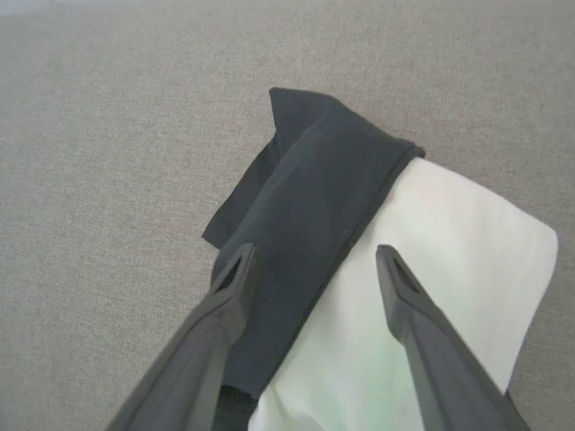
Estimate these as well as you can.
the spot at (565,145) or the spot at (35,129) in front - The spot at (565,145).
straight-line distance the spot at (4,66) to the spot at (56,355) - 375 mm.
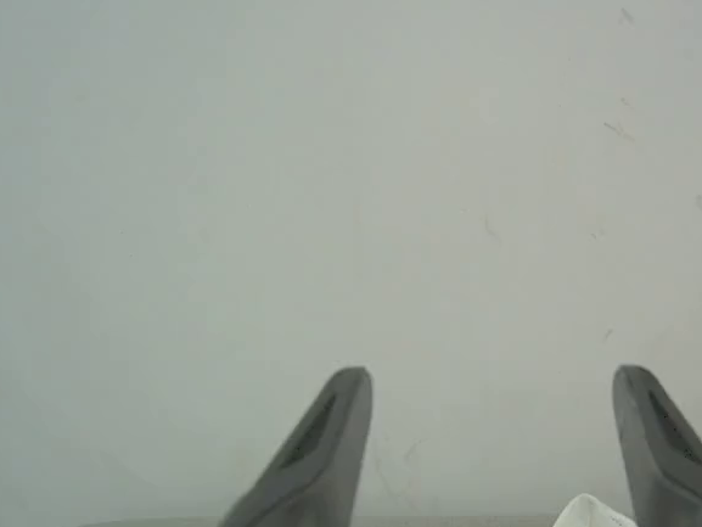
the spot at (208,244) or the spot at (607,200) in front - The spot at (607,200).
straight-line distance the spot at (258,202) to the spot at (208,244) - 65 mm.
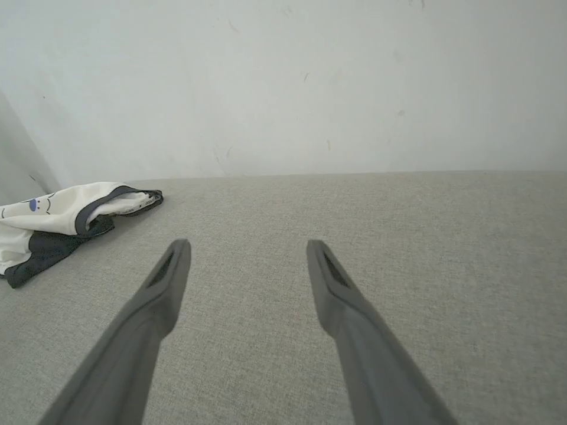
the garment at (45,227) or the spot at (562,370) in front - The spot at (562,370).
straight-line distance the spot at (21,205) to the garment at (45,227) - 64 mm.
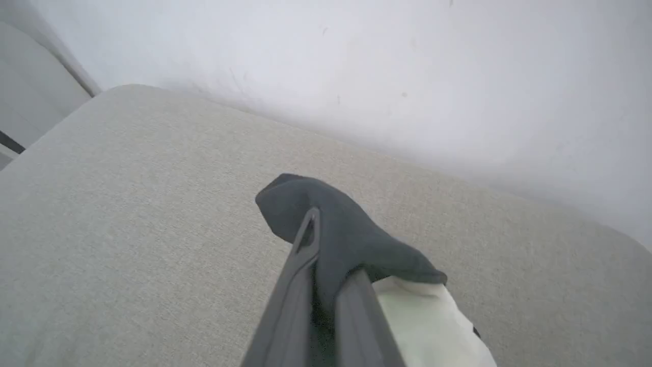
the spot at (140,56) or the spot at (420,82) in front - The spot at (420,82).
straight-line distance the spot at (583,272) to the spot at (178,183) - 568 mm.
